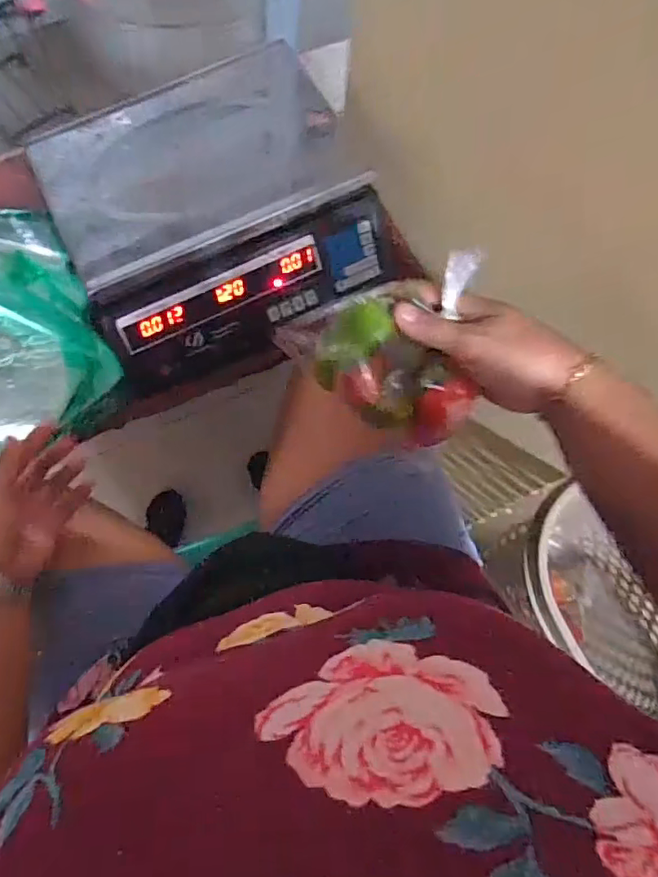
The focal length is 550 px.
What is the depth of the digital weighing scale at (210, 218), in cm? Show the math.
Opposite edges: (87, 292), (371, 176)
True size ≈ 35.8 cm
Size in the image = √((371 - 87)² + (292 - 176)²) = 307 px
Distance = focal length × true size / size in the image = 550 × 35.8 / 307 = 64.1 cm
